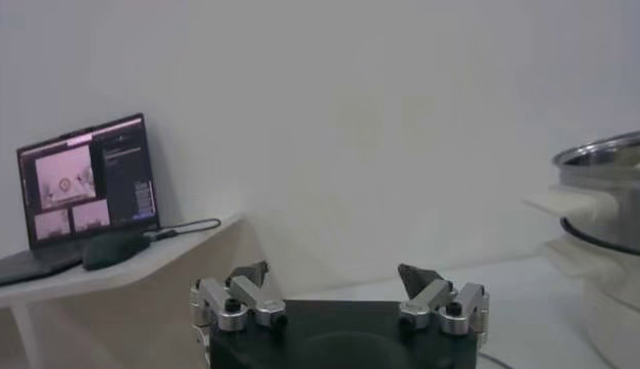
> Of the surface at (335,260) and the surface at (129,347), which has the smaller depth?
surface at (335,260)
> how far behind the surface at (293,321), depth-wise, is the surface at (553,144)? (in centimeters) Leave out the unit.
44.3
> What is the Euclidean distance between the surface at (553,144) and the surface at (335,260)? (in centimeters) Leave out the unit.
45.8
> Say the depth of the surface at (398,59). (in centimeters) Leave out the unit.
63.5
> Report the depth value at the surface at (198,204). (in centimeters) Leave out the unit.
73.9
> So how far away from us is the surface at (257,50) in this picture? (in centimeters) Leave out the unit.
68.4
